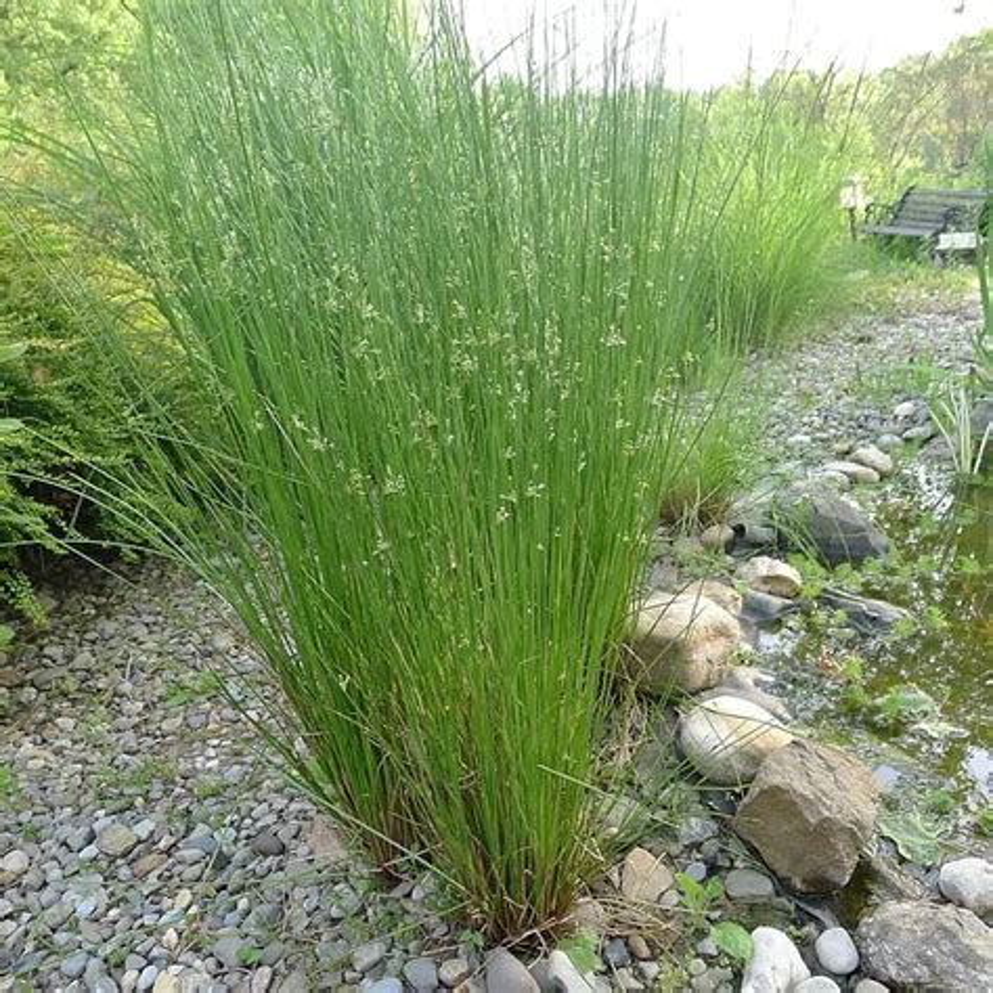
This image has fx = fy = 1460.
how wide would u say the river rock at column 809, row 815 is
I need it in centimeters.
21.5
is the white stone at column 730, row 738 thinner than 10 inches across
yep
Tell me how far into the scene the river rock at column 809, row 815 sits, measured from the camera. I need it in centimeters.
225.0
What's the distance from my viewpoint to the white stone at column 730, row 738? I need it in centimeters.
243.1
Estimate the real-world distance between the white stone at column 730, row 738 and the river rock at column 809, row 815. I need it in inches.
8.8
